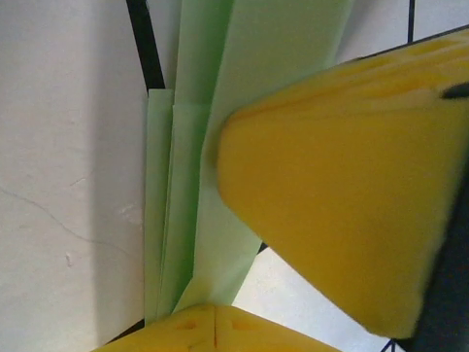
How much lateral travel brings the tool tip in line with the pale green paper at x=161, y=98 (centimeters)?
Compared with the fingertips, the pale green paper at x=161, y=98 sits off to the side by 0.9 cm to the left.
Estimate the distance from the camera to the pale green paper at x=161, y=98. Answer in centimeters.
The camera sees the pale green paper at x=161, y=98 at a depth of 7.2 cm.
